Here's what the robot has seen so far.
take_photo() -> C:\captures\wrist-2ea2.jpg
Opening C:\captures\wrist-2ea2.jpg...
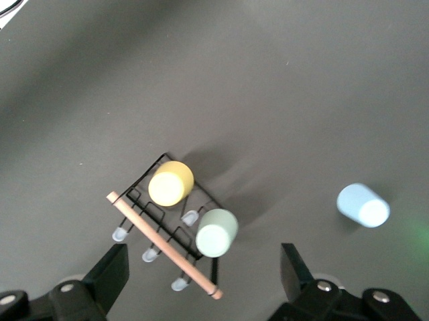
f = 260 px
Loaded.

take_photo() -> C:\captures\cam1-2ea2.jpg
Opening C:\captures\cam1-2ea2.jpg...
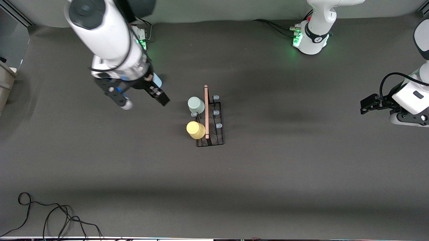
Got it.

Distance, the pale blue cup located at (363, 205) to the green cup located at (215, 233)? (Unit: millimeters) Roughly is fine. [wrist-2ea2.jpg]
297
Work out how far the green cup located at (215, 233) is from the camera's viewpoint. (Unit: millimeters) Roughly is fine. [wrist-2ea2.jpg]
430
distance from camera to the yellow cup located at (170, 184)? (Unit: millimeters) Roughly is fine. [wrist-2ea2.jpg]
419
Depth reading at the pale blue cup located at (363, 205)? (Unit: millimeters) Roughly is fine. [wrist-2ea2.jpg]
503
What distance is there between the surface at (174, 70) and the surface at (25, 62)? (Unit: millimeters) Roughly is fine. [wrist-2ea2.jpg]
308
